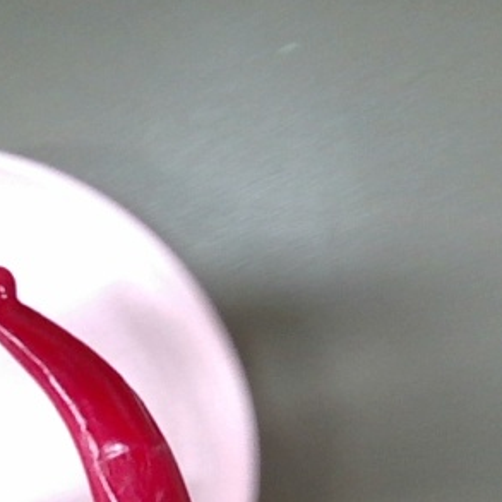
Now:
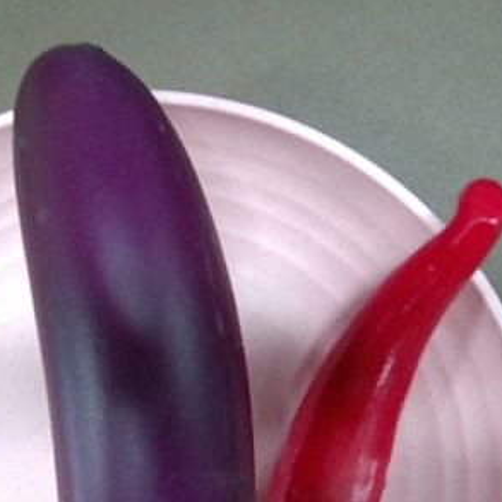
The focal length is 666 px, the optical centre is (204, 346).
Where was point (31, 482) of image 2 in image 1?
out of view
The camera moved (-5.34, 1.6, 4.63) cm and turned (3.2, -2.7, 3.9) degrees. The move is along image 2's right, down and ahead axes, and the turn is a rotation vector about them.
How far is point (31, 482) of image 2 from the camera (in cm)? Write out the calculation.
Match in image 1: out of view, so can't triangulate
Depth by eye ~ 18.4 cm
